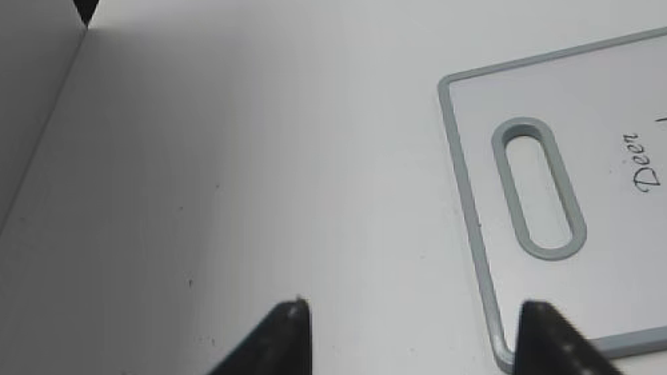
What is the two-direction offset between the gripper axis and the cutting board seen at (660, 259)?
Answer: 137 mm to the right, 94 mm down
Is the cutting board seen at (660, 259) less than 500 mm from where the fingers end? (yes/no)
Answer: yes
